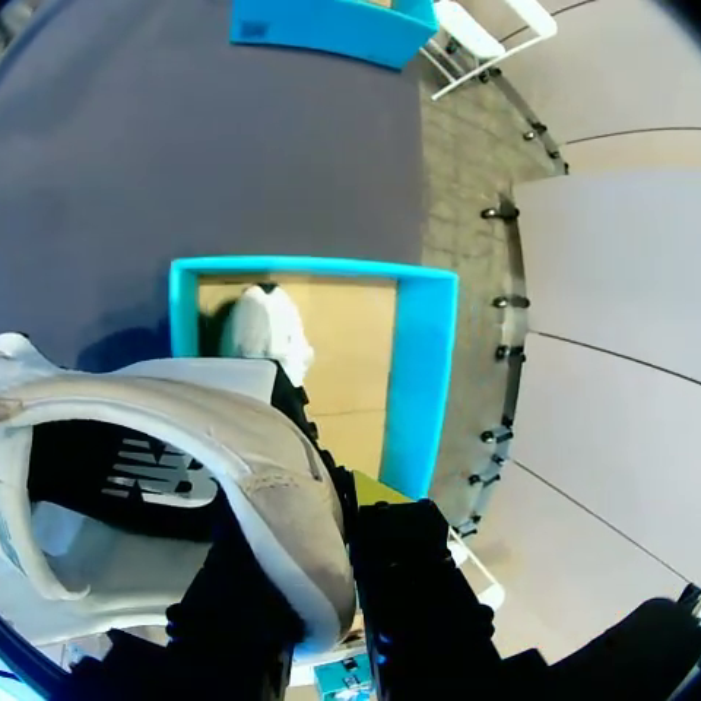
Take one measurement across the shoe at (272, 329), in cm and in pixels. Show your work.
Real span ≈ 10.1 cm
Edge pixels: (231, 312), (309, 345)
Apparent span = √((309 − 231)² + (345 − 312)²) = 85 px
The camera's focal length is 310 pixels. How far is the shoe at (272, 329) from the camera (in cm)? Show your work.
Depth = focal length × real span ÷ apparent span = 310 × 10.1 ÷ 85 = 36.8 cm
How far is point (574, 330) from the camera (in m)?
1.160
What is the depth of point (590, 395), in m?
1.089
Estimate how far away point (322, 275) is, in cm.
41.4
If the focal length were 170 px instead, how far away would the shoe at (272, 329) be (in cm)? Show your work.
Depth = focal length × real span ÷ apparent span = 170 × 10.1 ÷ 85 = 20.2 cm
